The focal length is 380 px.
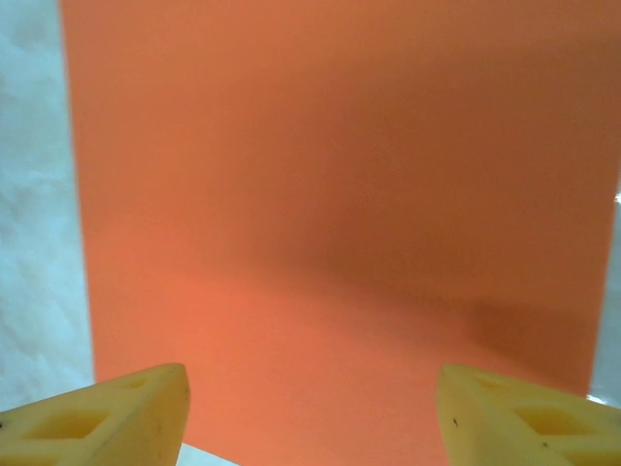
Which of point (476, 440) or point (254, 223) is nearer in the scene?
point (476, 440)

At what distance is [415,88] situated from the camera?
104mm

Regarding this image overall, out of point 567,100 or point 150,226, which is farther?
point 150,226

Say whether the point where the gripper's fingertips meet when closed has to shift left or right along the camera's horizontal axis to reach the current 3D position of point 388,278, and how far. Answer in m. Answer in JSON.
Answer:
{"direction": "right", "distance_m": 0.023}

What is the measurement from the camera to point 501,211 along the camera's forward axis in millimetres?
100

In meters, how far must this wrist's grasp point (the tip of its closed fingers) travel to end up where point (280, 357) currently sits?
0.044

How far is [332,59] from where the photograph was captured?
0.111 meters

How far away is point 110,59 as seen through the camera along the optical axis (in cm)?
14.6

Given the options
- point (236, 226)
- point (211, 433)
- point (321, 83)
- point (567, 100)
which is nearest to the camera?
point (567, 100)

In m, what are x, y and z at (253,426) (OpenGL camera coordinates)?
(-0.022, -0.072, -0.145)

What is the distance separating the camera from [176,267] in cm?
14.8

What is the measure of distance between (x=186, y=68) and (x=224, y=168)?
37mm

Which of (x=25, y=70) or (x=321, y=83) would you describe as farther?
(x=25, y=70)

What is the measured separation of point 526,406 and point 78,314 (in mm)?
184

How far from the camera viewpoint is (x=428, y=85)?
0.102 m

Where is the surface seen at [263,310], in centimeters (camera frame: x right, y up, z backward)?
(-1.7, -2.6, -13.5)

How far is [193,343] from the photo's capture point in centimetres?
15.1

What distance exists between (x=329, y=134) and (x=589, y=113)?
0.066 meters

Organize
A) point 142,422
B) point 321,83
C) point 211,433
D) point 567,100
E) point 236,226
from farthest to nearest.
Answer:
point 211,433, point 236,226, point 321,83, point 567,100, point 142,422

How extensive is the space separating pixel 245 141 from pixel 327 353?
7.6 centimetres

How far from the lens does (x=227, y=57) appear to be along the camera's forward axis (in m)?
0.125

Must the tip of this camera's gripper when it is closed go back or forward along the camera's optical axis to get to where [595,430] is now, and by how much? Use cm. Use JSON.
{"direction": "back", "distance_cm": 3.2}

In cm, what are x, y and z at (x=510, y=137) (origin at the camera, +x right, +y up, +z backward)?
(5.1, 2.5, -9.6)

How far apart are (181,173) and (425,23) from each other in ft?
0.306

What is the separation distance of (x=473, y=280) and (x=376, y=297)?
28 mm

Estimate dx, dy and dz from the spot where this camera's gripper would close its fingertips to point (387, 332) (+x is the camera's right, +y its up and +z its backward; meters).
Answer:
(0.023, 0.006, -0.024)

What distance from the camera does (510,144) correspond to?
0.316ft
